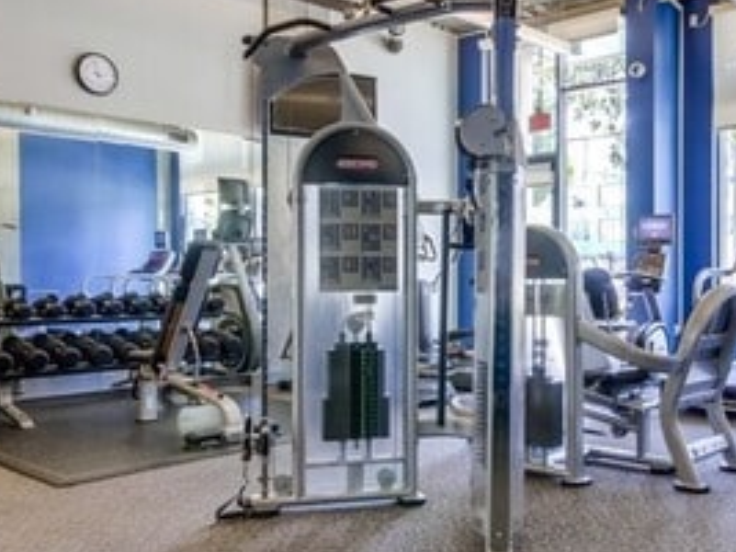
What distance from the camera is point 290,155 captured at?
810cm

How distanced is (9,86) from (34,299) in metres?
1.72

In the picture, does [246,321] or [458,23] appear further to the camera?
[458,23]

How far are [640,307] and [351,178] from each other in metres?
4.69

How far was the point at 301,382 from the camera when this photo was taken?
441 cm

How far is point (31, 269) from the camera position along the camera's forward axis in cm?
763

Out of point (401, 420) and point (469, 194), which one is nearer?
point (469, 194)

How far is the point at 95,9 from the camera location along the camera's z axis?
7583 mm

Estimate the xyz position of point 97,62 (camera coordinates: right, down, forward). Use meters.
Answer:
(-2.22, -1.80, 7.59)

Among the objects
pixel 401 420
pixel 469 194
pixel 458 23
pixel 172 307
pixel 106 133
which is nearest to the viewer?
pixel 469 194

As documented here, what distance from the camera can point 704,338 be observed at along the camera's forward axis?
14.6 ft

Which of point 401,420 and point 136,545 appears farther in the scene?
point 401,420

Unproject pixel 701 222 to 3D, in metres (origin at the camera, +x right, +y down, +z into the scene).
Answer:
(3.53, -0.57, 8.54)

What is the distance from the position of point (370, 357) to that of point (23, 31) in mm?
4481

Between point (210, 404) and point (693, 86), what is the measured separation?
19.4ft

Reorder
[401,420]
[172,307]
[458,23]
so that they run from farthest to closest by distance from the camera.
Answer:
1. [458,23]
2. [172,307]
3. [401,420]

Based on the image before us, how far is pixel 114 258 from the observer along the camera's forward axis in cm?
805

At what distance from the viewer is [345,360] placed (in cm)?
445

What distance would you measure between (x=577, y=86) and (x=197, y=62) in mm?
4179

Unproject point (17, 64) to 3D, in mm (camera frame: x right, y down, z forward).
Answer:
(-2693, -1654, 7170)

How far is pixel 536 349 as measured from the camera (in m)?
4.85

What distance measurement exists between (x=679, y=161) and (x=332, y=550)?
6.59 m

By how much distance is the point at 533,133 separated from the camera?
9.88 meters
